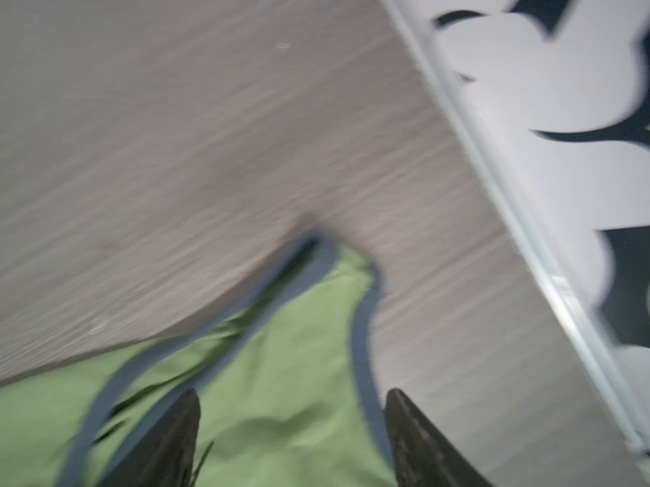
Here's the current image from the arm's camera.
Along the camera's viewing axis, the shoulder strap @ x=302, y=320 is 21.7 cm out.
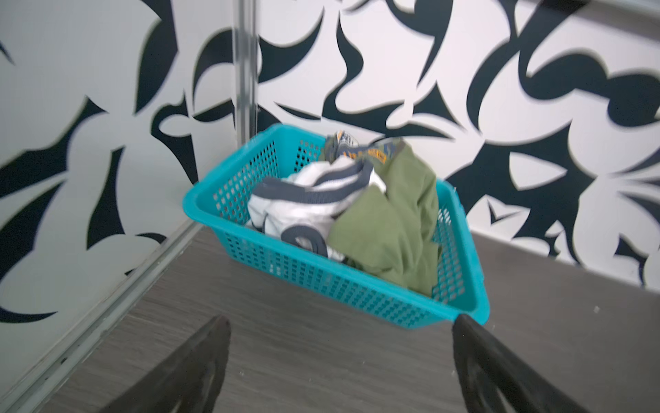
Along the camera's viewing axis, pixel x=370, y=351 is 28.4 cm out.
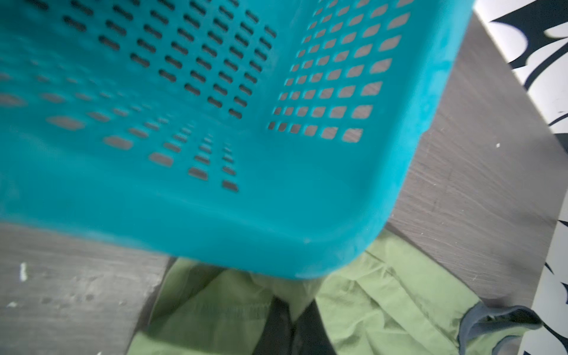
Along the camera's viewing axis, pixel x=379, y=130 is 7.6 cm out.
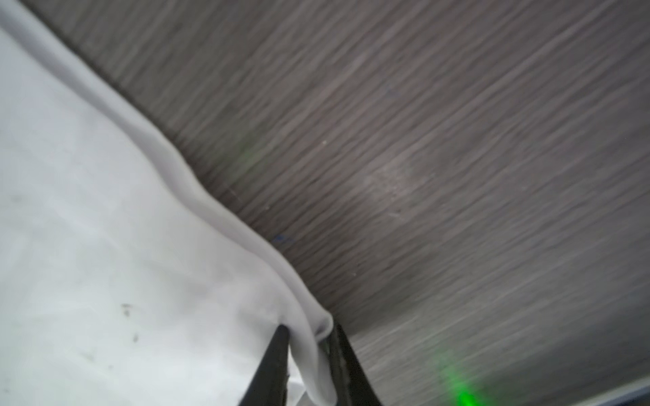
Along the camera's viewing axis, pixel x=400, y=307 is 8.7 cm out.
